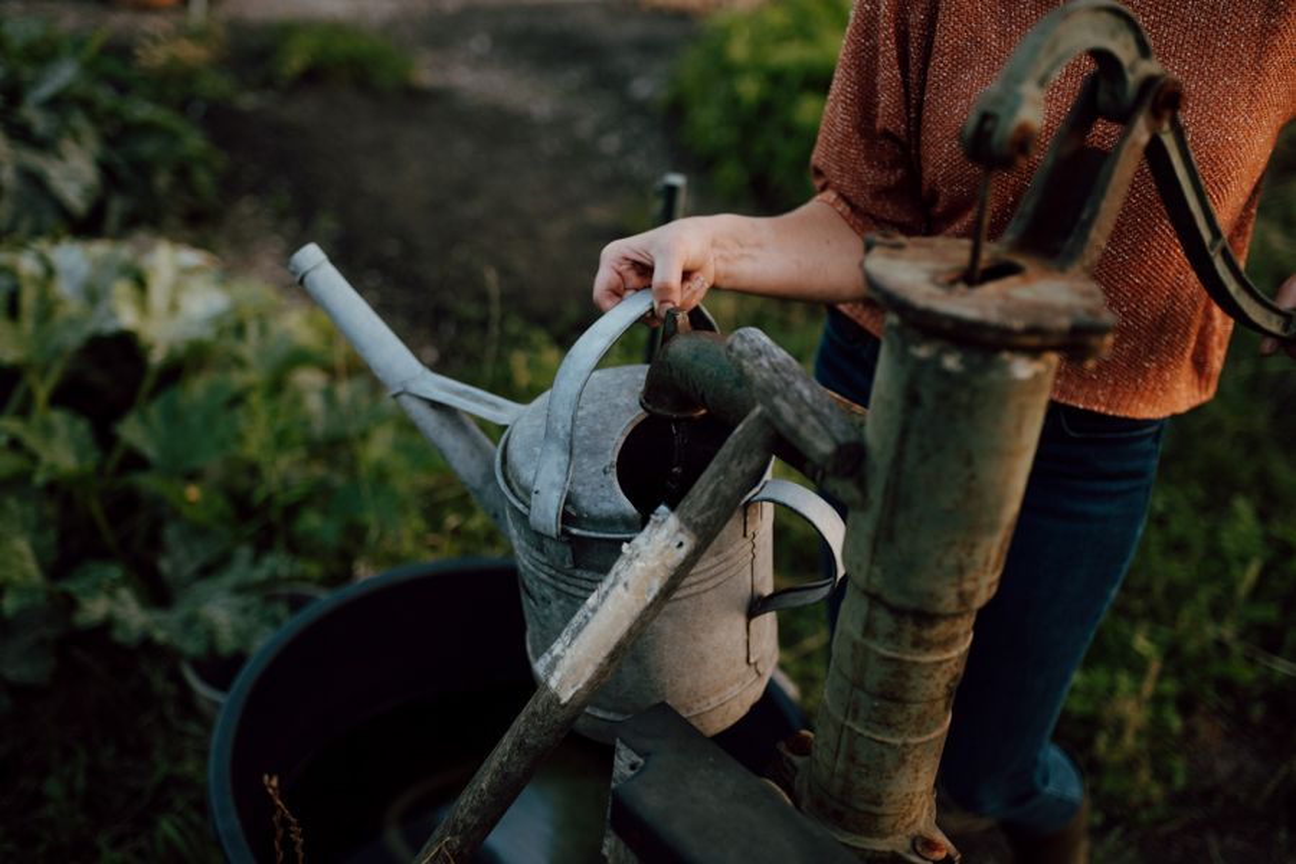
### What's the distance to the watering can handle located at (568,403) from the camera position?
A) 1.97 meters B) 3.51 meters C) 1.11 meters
C

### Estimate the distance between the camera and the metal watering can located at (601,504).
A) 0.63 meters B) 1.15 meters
B

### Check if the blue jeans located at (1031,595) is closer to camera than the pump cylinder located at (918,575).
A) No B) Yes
A

